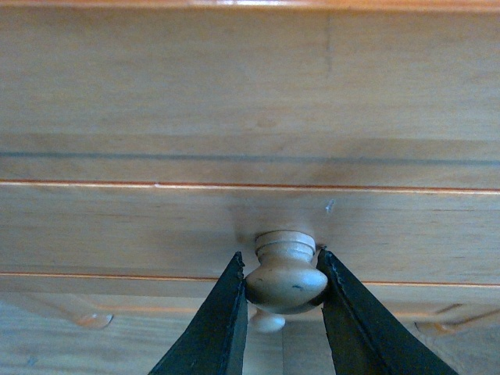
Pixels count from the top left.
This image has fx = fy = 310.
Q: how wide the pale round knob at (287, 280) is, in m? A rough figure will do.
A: Looks like 0.02m.
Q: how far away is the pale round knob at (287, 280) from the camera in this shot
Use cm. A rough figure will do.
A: Estimated at 8cm.
